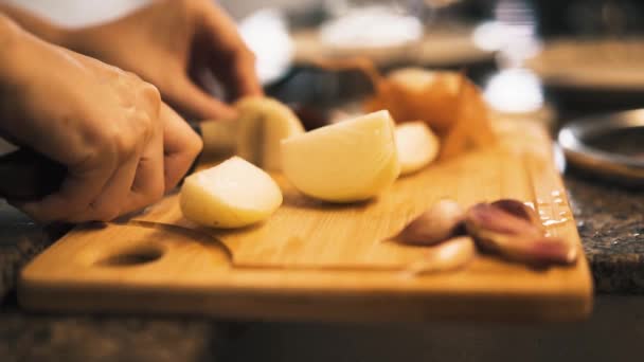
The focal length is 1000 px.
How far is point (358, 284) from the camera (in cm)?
37.7
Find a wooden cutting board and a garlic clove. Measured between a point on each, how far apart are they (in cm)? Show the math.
Wooden cutting board: at (324, 253), depth ≈ 40.2 cm
Garlic clove: at (516, 234), depth ≈ 39.8 cm
Difference across the image ≈ 7.7 cm
Depth difference = 40.2 − 39.8 = 0.4 cm
Straight-line distance = √(difference across the image² + depth difference²) = √(7.7² + 0.4²) = 7.7 cm
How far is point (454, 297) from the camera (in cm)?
37.2
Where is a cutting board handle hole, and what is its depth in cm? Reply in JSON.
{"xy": [133, 256], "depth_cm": 42.6}
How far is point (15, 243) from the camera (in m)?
0.422
